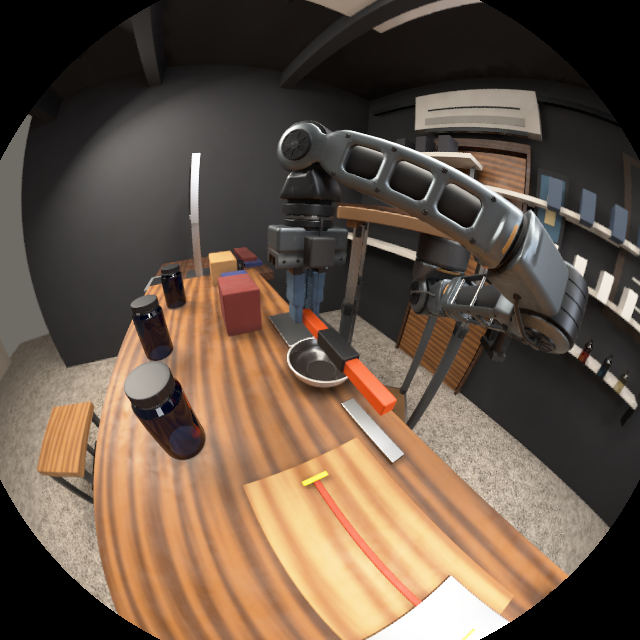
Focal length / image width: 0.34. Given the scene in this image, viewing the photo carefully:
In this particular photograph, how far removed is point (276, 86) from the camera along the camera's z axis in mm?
1200

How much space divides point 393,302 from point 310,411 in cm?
209.7

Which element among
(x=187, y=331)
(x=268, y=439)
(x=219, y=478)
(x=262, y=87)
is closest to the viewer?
(x=219, y=478)

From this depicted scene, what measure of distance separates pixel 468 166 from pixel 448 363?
1.466 meters

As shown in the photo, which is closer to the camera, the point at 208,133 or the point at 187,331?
the point at 187,331

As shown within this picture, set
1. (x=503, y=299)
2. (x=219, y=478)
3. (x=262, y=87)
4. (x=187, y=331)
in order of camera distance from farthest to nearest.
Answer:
1. (x=262, y=87)
2. (x=187, y=331)
3. (x=219, y=478)
4. (x=503, y=299)

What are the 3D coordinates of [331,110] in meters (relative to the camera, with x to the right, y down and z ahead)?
(0.128, -2.328, 1.585)

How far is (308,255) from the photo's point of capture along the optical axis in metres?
0.235

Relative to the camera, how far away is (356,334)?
251.3 cm

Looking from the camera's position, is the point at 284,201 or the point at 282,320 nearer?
the point at 282,320

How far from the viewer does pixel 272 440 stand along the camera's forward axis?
37.2 centimetres

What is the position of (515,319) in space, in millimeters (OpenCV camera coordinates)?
(242, -1, 189)

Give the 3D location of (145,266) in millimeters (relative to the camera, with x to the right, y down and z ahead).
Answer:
(-1643, -504, 1518)

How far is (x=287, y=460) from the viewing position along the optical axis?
0.337 m

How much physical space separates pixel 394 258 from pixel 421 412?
165.7 centimetres

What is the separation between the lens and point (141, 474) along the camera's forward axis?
0.232 metres

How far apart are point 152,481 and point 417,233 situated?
7.676 ft

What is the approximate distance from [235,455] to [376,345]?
2.163m

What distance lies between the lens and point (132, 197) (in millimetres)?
1157

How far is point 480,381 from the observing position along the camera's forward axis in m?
1.501

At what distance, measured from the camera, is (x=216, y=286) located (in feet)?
3.392

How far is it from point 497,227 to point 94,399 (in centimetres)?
258.6
